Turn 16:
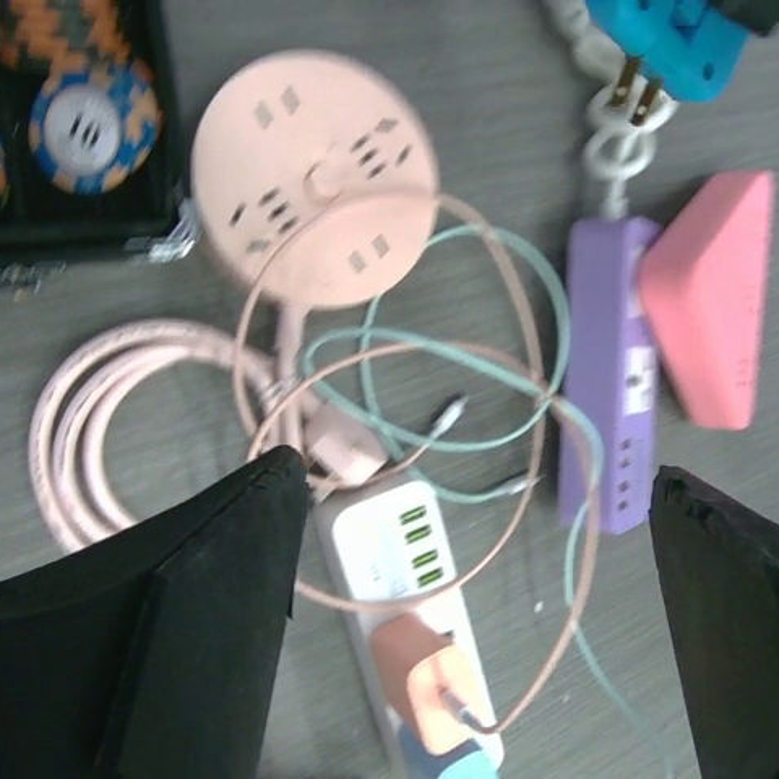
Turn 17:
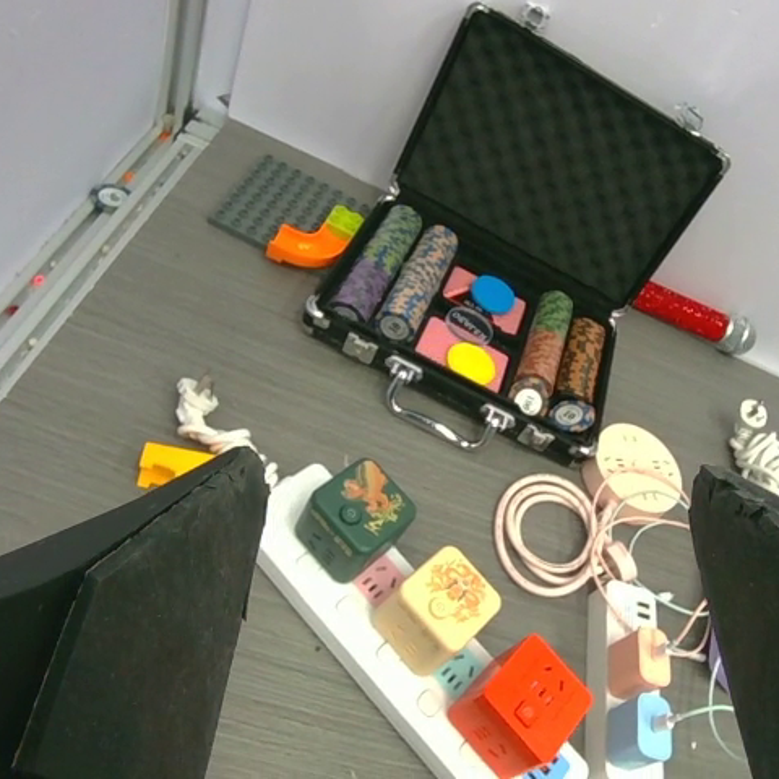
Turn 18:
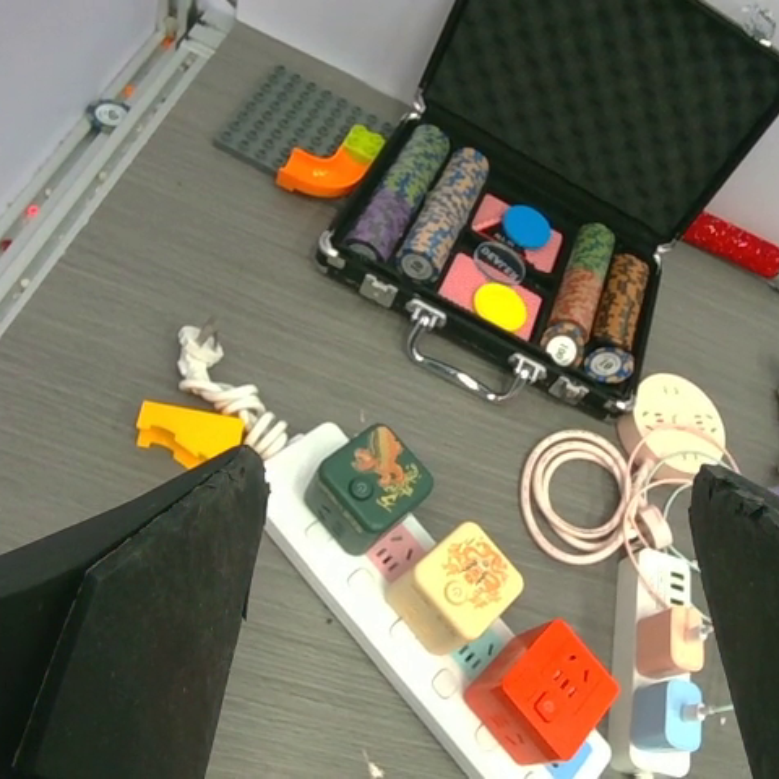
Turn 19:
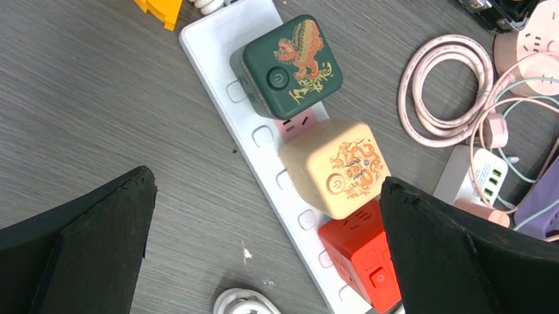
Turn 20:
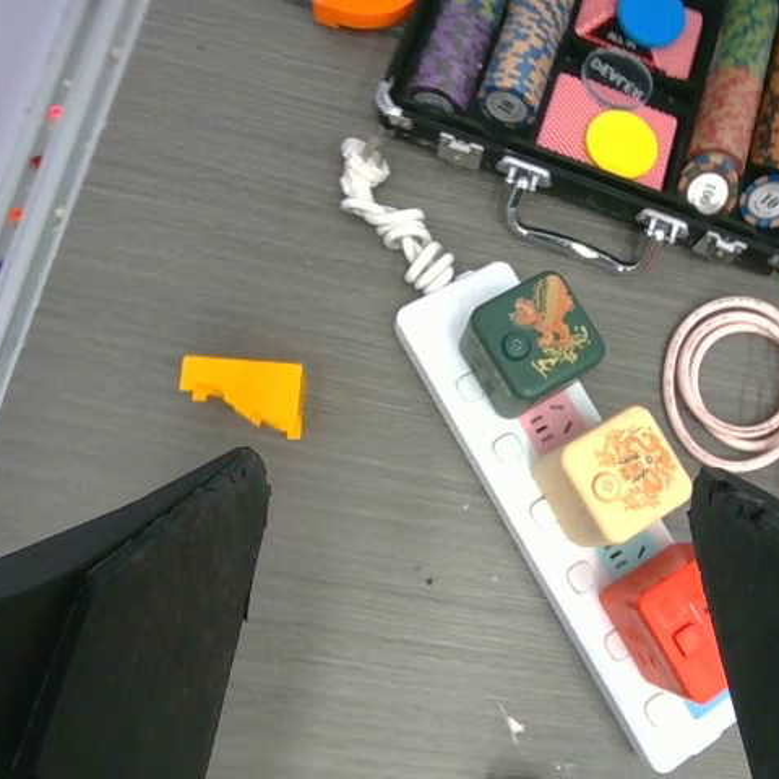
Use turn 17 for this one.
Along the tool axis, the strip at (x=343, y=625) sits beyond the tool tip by 10.2 cm.
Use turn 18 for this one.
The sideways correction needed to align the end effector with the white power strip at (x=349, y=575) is 9.0 cm left.
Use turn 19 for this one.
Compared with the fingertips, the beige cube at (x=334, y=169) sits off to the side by 4.4 cm right.
